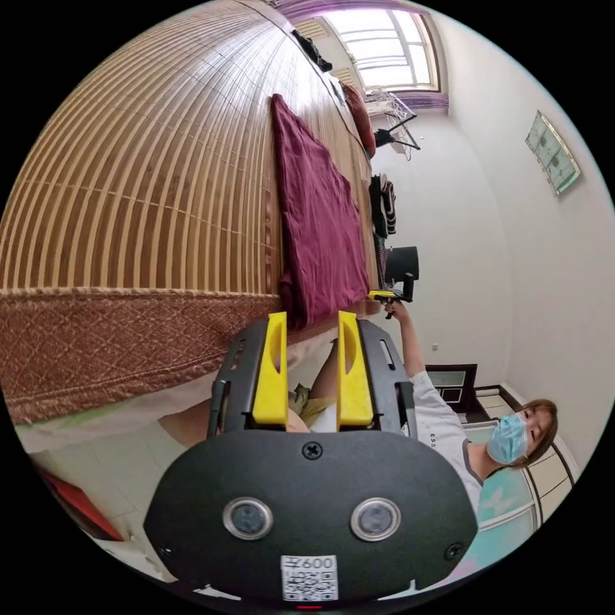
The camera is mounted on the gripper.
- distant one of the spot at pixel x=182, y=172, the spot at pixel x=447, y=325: The spot at pixel x=447, y=325.
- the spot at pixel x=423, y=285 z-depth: 3.77 metres.
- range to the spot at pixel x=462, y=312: 3.40 metres.
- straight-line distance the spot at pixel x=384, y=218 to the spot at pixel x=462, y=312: 3.65 metres.
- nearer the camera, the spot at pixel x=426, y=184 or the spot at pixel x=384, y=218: The spot at pixel x=384, y=218.
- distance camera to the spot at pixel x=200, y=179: 0.18 metres.
